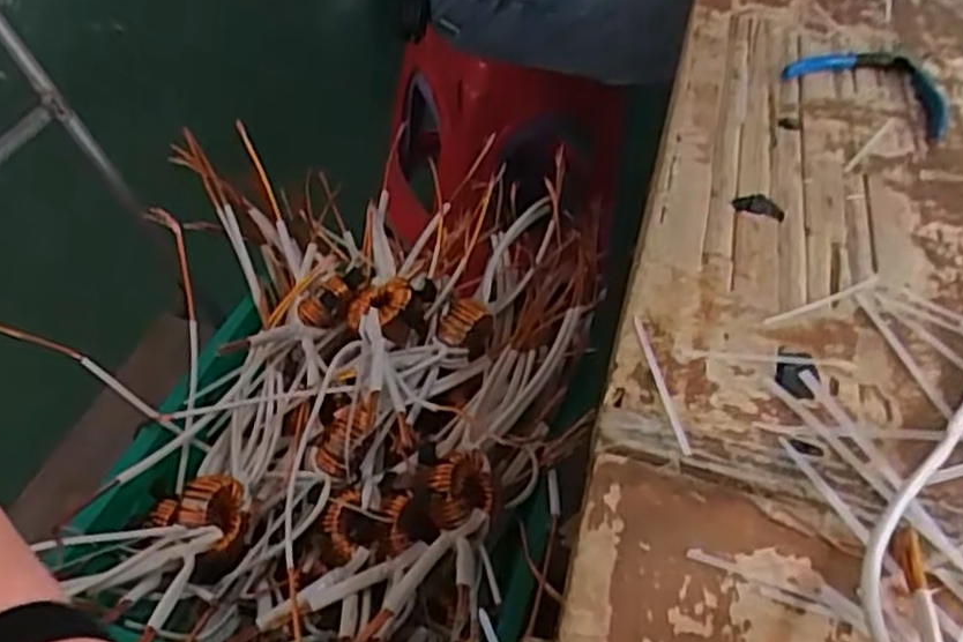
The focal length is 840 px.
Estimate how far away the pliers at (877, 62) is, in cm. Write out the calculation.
Edge pixels: (787, 64), (947, 131)
Actual size parallel to the image plane ≈ 14.3 cm
Apparent size = √((947 - 787)² + (131 - 64)²) = 173 px
Distance = focal length · actual size / apparent size = 840 · 14.3 / 173 = 69.4 cm
